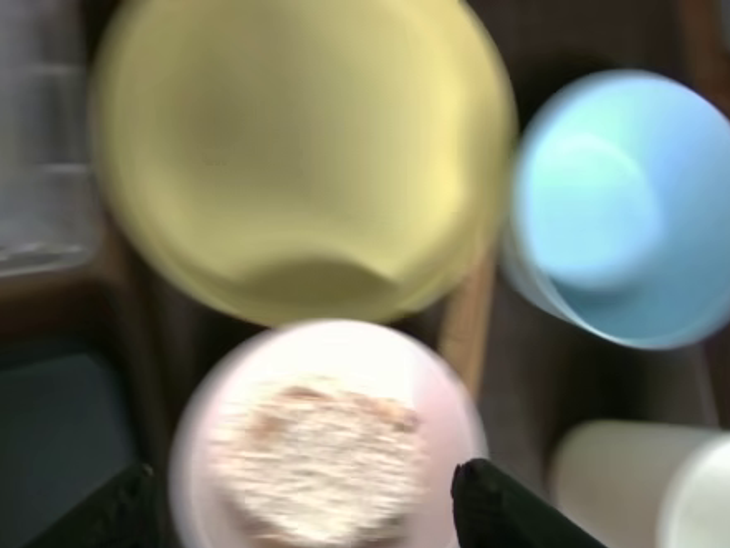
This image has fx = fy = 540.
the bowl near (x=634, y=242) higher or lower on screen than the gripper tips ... Higher.
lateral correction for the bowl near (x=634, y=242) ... Right.
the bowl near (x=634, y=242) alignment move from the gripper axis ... Right 6.7in / down 0.9in.
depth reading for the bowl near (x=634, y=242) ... 10.8in.
